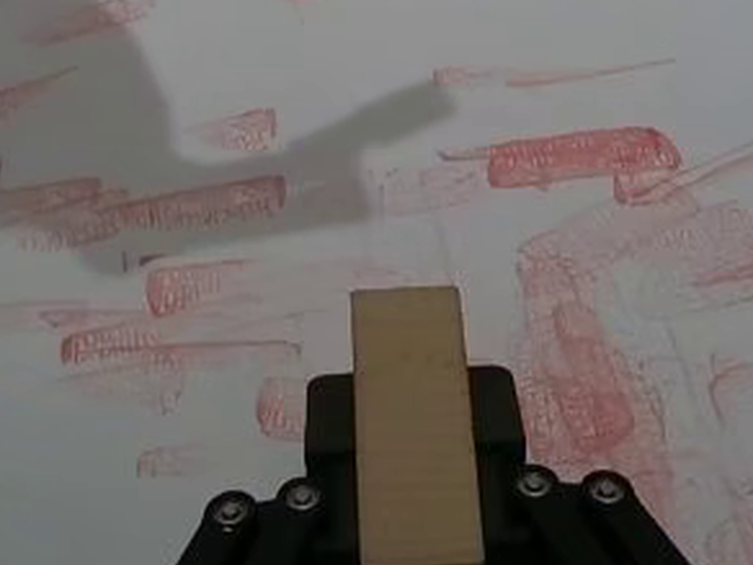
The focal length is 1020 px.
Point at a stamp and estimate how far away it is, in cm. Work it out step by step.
Location: (411, 370)
Opposite edges: (357, 452), (473, 447)
Size in the image = sqrt((473 - 357)**2 + (452 - 447)**2) = 116 px
True size ~ 1.7 cm
Distance from the camera = focal length * true size / size in the image = 1020 * 1.7 / 116 = 14.9 cm
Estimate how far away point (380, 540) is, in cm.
14.3
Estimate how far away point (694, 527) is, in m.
0.210
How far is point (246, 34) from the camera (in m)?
0.283
